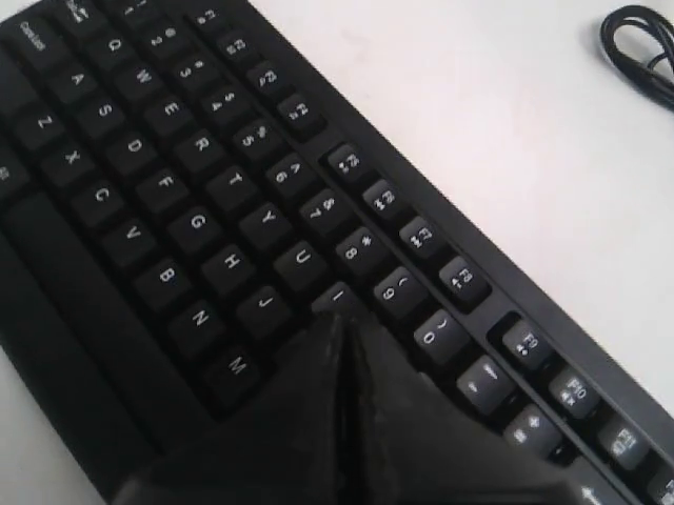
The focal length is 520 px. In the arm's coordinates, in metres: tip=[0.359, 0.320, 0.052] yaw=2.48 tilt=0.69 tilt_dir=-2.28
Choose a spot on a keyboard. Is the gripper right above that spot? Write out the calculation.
Keyboard: pixel (200, 200)
Going straight down, the gripper lands at: (332, 383)
Error right in the image ≈ -0.047 m
Error up in the image ≈ 0.061 m
Image right, in the arm's axes = (cos(yaw), sin(yaw)) = (cos(2.48), sin(2.48)) = (-0.789, 0.614)
Image up, in the arm's axes = (-sin(yaw), cos(yaw)) = (-0.614, -0.789)
Move = error right × image right + error up × image up = -0.047 × (-0.789, 0.614) + 0.061 × (-0.614, -0.789) = (0.000, -0.077) m
New position = tip + move = (0.359, 0.320) + (0.000, -0.077) = (0.359, 0.243) m
Distance to move = √(0.000² + (-0.077)²) = 0.077 m
Lined up (within 0.02 m)? 0.077 ≥ 0.02, so no
